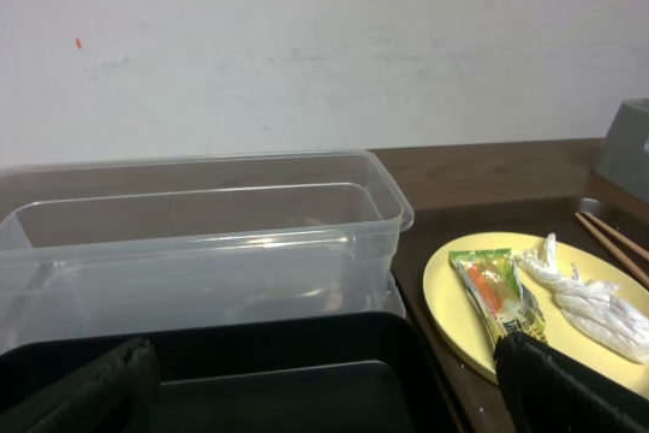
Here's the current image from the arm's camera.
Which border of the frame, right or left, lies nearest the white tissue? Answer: Right.
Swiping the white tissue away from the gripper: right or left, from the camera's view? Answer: Right.
